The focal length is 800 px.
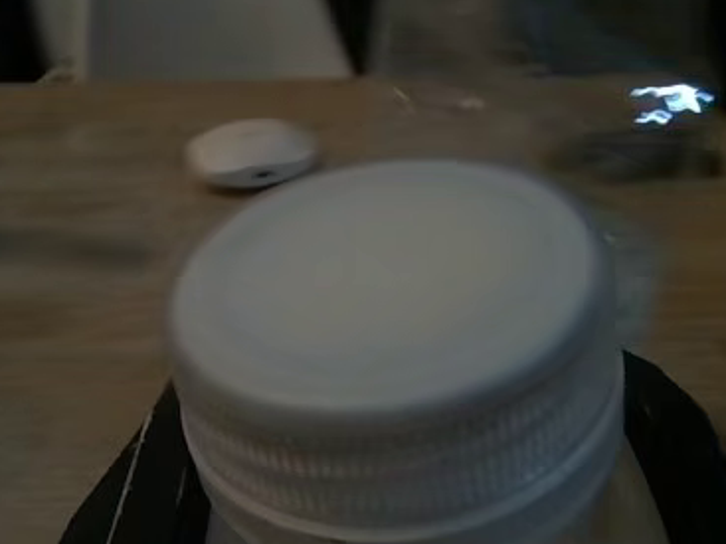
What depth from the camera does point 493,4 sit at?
0.14 metres

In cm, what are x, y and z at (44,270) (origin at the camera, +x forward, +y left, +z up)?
(33.8, 13.6, 0.1)

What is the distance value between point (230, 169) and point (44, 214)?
0.09 m

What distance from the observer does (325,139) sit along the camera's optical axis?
44.2 centimetres

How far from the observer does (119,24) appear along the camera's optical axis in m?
0.96

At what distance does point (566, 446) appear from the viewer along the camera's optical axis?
2.53 inches

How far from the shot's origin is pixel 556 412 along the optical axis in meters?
0.06

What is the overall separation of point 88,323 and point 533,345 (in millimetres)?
277

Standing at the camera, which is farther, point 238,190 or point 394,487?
point 238,190

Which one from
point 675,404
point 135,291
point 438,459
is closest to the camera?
point 438,459

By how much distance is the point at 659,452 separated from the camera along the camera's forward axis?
0.243 ft

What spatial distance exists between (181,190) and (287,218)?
0.33 metres

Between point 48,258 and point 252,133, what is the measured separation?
117 mm

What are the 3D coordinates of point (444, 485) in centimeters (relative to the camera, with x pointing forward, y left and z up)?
(5.9, -0.6, -1.5)

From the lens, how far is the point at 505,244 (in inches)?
2.72

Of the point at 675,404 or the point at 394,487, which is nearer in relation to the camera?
the point at 394,487

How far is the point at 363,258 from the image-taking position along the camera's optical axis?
0.07 m

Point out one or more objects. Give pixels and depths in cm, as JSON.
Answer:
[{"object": "small white-capped bottle", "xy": [400, 366], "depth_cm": 5.9}]
